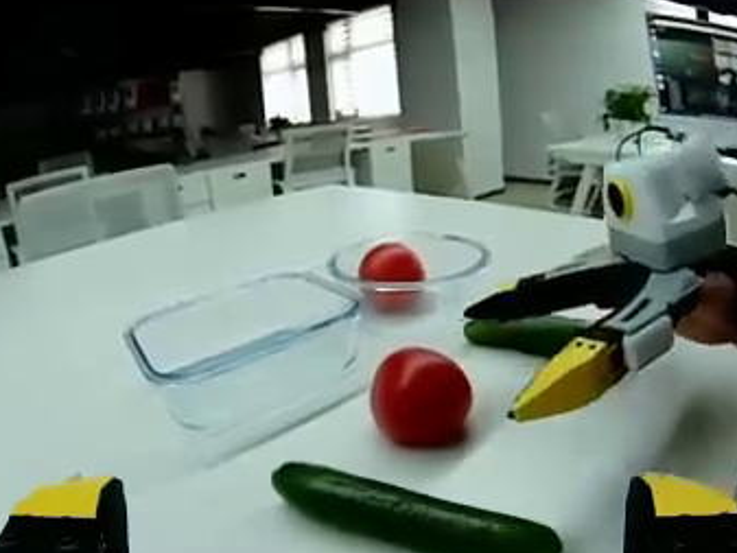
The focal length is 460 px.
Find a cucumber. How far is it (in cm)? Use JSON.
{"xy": [462, 534], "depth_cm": 19.1}
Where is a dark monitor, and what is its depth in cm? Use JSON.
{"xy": [711, 68], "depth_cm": 71.0}
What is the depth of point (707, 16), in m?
0.69
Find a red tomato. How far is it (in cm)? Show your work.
Location: (418, 396)
Endpoints: (370, 397), (471, 397)
Size in the image = 471 − 370 = 101 px
Actual size ≈ 6.6 cm
Distance from the camera = focal length × actual size / size in the image = 460 × 6.6 / 101 = 30.1 cm
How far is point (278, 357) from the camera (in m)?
0.34
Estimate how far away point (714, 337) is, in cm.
25.5
